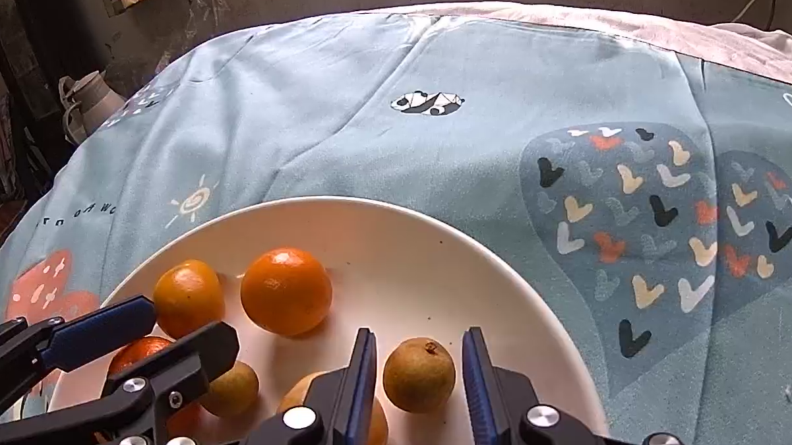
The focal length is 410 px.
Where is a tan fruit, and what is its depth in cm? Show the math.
Location: (418, 372)
Opposite edges: (419, 337), (419, 413)
Apparent size = 413 - 337 = 76 px
Actual size ≈ 2.6 cm
Depth = focal length × actual size / apparent size = 410 × 2.6 / 76 = 14.0 cm
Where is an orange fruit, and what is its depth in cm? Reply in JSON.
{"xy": [286, 288], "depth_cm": 15.6}
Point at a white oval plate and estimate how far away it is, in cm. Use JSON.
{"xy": [407, 273], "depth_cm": 16.9}
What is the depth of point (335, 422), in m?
0.08
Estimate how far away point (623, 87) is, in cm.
25.7
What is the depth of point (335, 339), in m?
0.17
